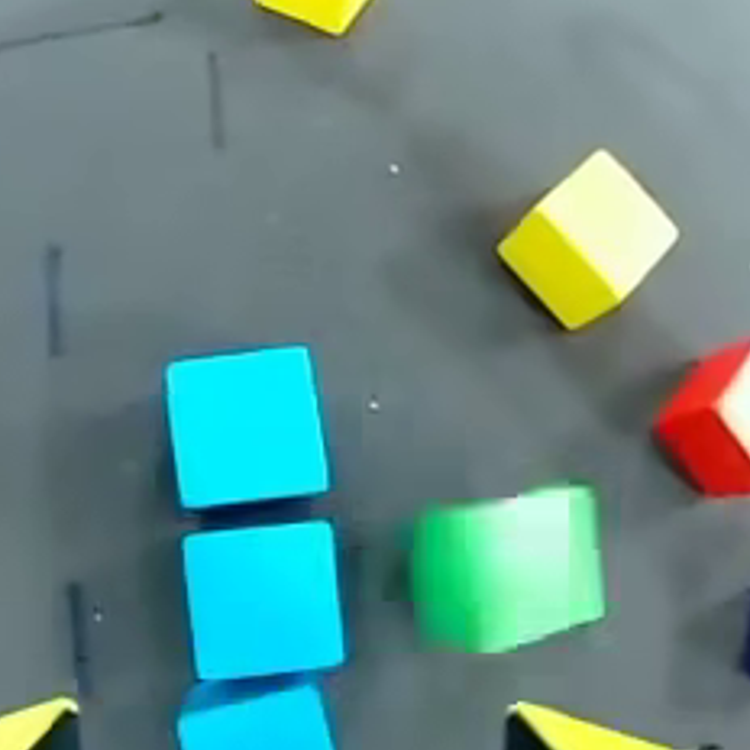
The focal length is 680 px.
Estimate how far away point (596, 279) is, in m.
0.15
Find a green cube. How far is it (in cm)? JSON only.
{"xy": [505, 573], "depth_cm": 13.2}
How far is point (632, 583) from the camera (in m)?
0.17
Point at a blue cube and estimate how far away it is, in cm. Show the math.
Position in the image: (240, 412)
Edge pixels: (234, 352), (255, 500)
Apparent size = sqrt((255 - 234)^2 + (500 - 352)^2) = 149 px
Physical size: about 3.0 cm
Depth = focal length * physical size / apparent size = 680 * 3.0 / 149 = 13.7 cm
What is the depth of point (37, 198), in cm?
17.0
